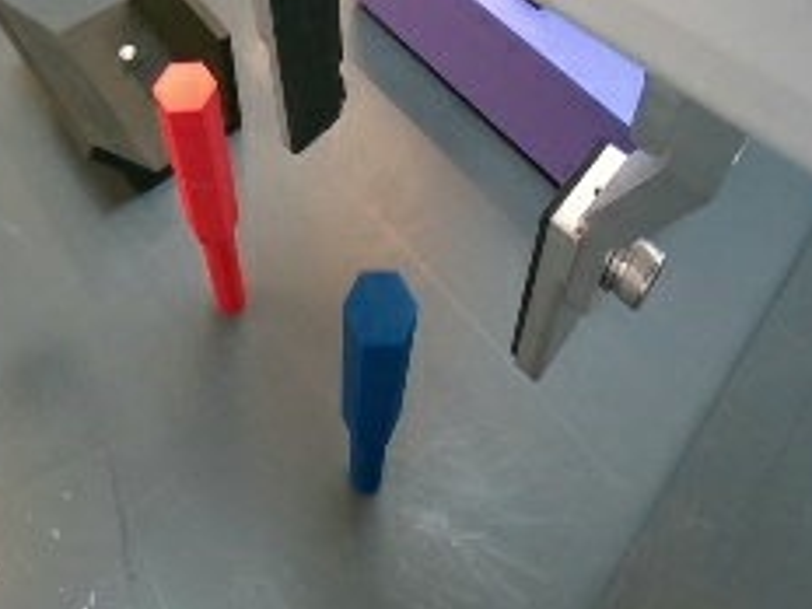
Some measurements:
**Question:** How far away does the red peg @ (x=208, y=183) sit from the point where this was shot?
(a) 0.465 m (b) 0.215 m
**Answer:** b

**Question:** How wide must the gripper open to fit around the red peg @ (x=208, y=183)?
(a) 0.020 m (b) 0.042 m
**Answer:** a

